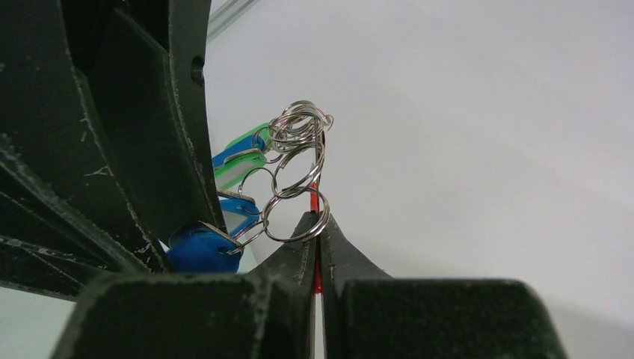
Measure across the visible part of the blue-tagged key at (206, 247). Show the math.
Physical size ≈ 2.3 cm
Opposite edges: (170, 247), (235, 248)
Apparent size = √((235 - 170)² + (248 - 247)²) = 65 px
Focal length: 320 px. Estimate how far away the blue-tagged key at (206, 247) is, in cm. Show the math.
Distance = focal length × physical size / apparent size = 320 × 2.3 / 65 = 11.3 cm
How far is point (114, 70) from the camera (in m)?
0.087
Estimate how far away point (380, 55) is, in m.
0.640
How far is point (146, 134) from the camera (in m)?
0.098
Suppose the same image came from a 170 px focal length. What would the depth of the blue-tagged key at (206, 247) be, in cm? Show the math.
Distance = focal length × physical size / apparent size = 170 × 2.3 / 65 = 6.0 cm
